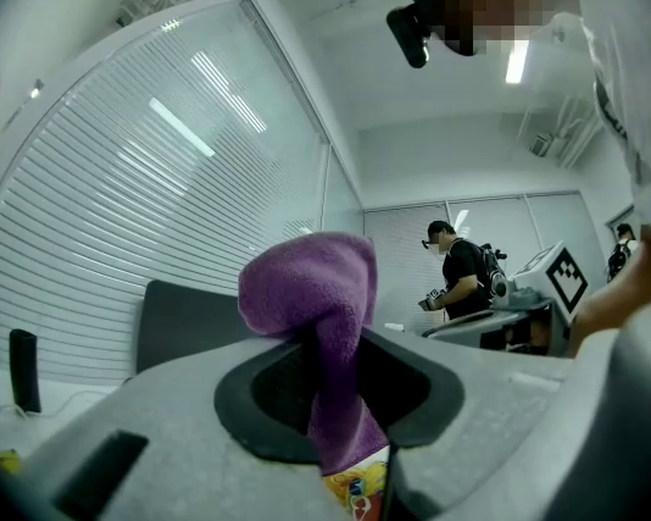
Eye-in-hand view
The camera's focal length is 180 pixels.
The spot at [389, 269] from the cloth at pixel [318, 330], distance?
[A] 47.4 inches
[B] 91.8 inches
[C] 24.5 inches
-> B
The spot at [422, 341] from the spot at [274, 276], distance?
[A] 0.8 inches
[B] 3.3 inches
[C] 1.6 inches
[D] 6.8 inches
-> B
The spot at [220, 294] from the spot at [337, 82], distance?
[A] 104.4 inches
[B] 229.0 inches
-> A
The spot at [369, 104] from the spot at [194, 245], distance?
[A] 200.1 inches
[B] 120.3 inches
[C] 72.4 inches
-> B
The cloth at pixel [318, 330] closer than 9 inches to the lens?
[A] No
[B] Yes
-> B
